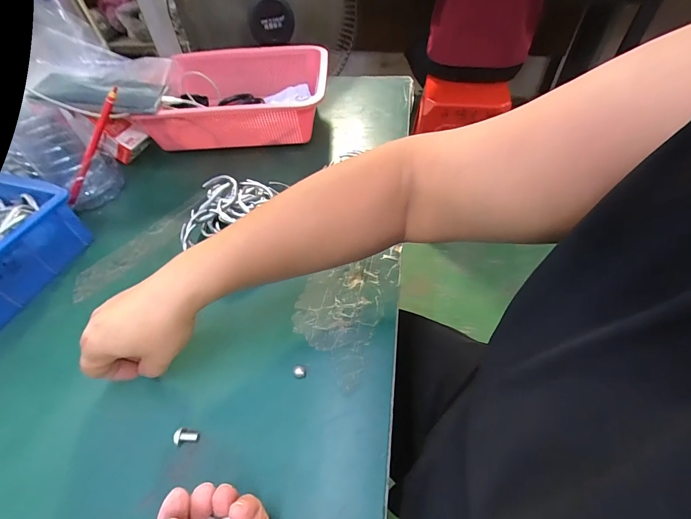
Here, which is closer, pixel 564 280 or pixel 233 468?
pixel 564 280

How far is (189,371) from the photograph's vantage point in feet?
1.012

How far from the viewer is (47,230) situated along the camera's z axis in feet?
1.251

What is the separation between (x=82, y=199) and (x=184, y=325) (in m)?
0.353

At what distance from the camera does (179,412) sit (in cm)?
29.1

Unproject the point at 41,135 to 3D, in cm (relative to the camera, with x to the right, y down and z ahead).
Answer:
(-40.1, -16.3, 45.5)

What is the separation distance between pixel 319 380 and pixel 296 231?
5.29 inches

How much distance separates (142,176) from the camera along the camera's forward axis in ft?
1.717

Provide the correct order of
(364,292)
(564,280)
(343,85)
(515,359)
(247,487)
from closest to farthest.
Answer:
1. (564,280)
2. (515,359)
3. (247,487)
4. (364,292)
5. (343,85)

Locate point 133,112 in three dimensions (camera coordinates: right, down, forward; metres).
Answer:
(-0.284, -0.196, 0.460)

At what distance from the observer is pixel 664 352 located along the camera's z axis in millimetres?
136

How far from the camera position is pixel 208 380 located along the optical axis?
303 mm

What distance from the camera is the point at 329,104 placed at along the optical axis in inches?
24.30

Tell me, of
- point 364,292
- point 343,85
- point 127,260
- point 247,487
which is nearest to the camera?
point 247,487

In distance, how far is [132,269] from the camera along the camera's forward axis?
1.312 feet

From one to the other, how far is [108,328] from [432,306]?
1051 millimetres

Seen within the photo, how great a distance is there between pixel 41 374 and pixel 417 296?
3.337 feet

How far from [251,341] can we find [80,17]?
0.589m

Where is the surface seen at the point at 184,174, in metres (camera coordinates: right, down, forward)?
(-0.242, -0.128, 0.519)

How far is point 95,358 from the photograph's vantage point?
259 mm

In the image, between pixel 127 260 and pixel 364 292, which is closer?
pixel 364 292

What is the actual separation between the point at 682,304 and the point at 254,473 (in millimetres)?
278

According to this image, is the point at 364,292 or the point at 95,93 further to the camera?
the point at 95,93
